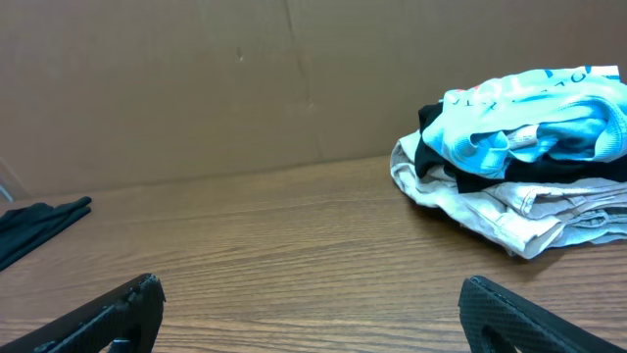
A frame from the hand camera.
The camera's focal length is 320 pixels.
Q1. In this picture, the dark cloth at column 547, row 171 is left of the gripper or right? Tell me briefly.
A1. Confirmed: right.

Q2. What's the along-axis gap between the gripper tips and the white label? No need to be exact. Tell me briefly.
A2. 220 mm forward.

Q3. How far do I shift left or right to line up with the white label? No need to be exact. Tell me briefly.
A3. 203 mm to the right, roughly.

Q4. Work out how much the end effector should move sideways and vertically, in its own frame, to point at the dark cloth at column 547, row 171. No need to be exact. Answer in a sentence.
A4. The gripper should go 234 mm to the right and 55 mm down.

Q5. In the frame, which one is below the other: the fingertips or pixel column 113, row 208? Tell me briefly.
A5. In the frame, the fingertips are below pixel column 113, row 208.

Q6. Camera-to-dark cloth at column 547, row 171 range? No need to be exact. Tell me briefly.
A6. 313 mm from the camera.

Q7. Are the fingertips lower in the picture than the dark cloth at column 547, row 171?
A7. Yes.

